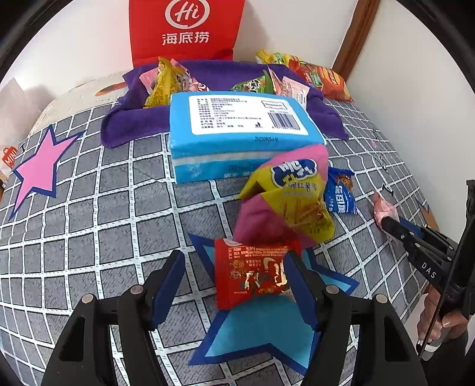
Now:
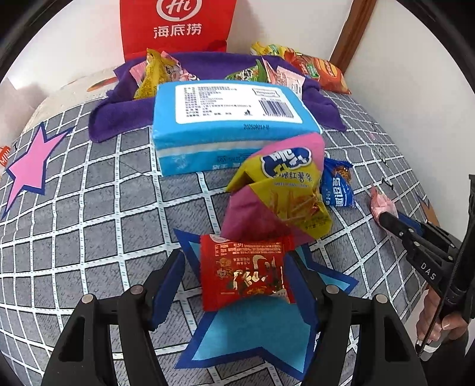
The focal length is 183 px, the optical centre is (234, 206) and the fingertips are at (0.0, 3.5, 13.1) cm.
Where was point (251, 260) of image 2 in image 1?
[262, 262]
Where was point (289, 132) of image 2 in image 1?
[297, 144]
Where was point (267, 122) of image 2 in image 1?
[276, 134]
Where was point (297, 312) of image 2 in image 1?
[298, 312]
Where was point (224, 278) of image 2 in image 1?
[237, 279]
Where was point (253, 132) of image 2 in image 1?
[264, 144]
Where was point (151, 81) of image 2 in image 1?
[163, 89]
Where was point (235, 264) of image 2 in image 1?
[247, 266]
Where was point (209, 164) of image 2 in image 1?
[221, 172]
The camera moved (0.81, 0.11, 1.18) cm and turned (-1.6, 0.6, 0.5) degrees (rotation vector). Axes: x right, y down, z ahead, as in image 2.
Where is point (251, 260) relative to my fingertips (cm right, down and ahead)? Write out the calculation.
Same point in image 1: (262, 262)
Lens distortion: small
Without the rotation = (262, 262) rotated by (1.6, -0.6, -0.5) degrees = (260, 256)
Disparity in x = 260 - 251 = 9 px, too small to triangulate
Estimated depth ≈ 12.0 cm
Right of the camera ≈ 1.1 cm
Down from the camera ≈ 3.7 cm
Offset = (right, down, depth) - fingertips = (1.1, 3.7, 12.0) - (0.0, 3.5, 13.1) = (1.1, 0.2, -1.1) cm
Between the fingers? yes
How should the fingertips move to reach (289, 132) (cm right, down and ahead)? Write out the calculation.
Same point in image 1: (297, 144)
Lens distortion: small
Without the rotation = (297, 144) rotated by (1.6, -0.6, -0.5) degrees = (295, 138)
Disparity in x = 295 - 289 = 6 px, too small to triangulate
Estimated depth ≈ 14.9 cm
Right of the camera ≈ 5.0 cm
Down from the camera ≈ -6.7 cm
Offset = (right, down, depth) - fingertips = (5.0, -6.7, 14.9) - (0.0, 3.5, 13.1) = (5.0, -10.2, 1.8) cm
Between the fingers? no
